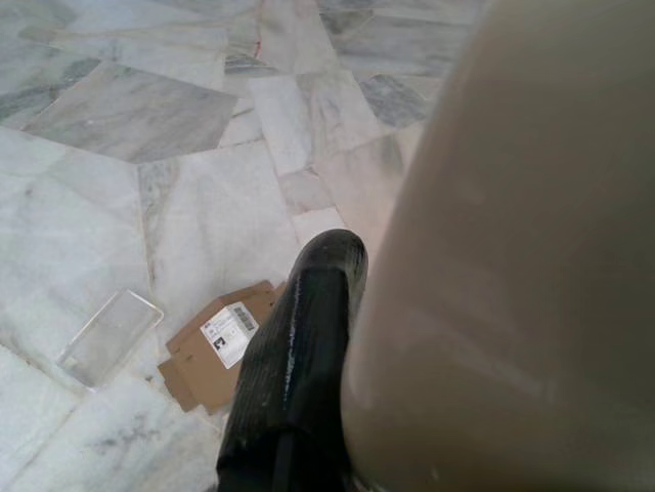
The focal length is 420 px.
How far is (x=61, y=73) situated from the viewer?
3.482 ft

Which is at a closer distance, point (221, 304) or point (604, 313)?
point (604, 313)

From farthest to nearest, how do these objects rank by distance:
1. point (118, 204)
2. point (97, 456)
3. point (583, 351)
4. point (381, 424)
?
point (118, 204), point (97, 456), point (583, 351), point (381, 424)

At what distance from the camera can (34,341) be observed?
2.368ft

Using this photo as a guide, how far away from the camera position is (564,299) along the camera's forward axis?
0.357 feet

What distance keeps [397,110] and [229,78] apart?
0.458 metres

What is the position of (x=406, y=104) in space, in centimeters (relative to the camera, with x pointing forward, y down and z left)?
(112.2, -37.3, -20.9)

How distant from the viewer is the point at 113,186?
90.1 cm

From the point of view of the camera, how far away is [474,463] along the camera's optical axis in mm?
74

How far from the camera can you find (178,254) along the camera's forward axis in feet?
2.733

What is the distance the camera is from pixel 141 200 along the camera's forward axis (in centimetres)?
88.9

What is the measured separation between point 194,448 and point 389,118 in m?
0.865

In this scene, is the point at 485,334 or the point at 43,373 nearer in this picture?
the point at 485,334

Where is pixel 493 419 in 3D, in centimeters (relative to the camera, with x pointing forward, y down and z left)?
(8.0, 3.4, -3.2)

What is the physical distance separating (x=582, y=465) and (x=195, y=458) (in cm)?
69.7

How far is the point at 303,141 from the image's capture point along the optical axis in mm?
1016

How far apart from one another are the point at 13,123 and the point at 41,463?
29.84 inches

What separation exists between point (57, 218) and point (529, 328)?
0.966 metres

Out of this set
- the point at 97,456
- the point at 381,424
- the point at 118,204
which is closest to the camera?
the point at 381,424

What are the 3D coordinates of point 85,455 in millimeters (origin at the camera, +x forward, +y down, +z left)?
(644, 332, 380)

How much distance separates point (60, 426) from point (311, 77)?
967mm

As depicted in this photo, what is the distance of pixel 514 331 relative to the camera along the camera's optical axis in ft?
0.348

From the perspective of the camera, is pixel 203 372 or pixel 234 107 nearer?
pixel 203 372
